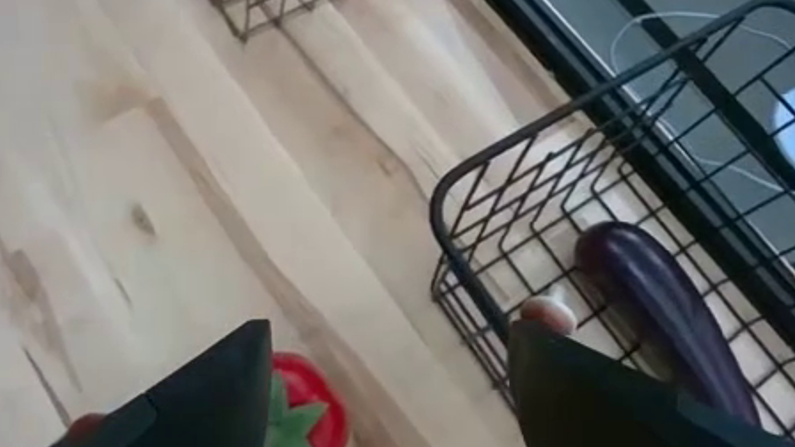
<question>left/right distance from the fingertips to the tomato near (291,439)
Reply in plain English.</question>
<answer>The TCP must translate sideways to align with the tomato near (291,439), by 0.035 m left.</answer>
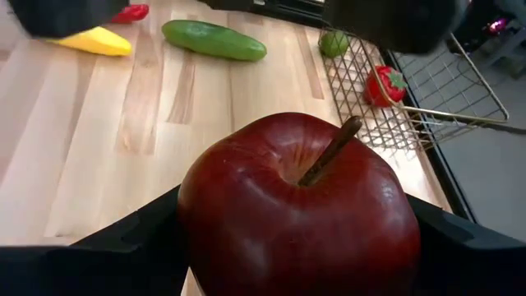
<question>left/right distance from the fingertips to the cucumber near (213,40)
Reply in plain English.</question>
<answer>The TCP must translate sideways to align with the cucumber near (213,40), by 0.086 m left.</answer>
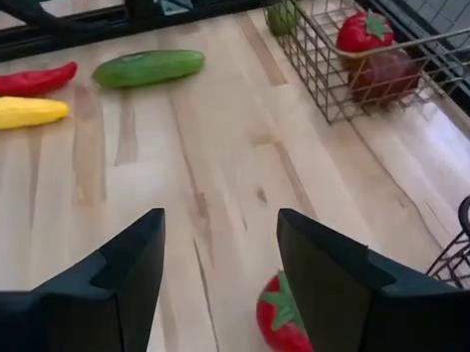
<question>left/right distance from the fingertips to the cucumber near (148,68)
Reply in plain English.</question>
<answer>The TCP must translate sideways to align with the cucumber near (148,68), by 0.082 m left.</answer>
